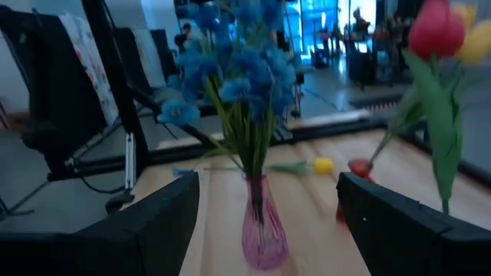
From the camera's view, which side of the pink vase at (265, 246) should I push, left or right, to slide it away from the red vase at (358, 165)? Right
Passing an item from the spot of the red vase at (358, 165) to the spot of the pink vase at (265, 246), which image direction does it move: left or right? Left
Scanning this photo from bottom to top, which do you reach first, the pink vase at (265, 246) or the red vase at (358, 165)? The pink vase
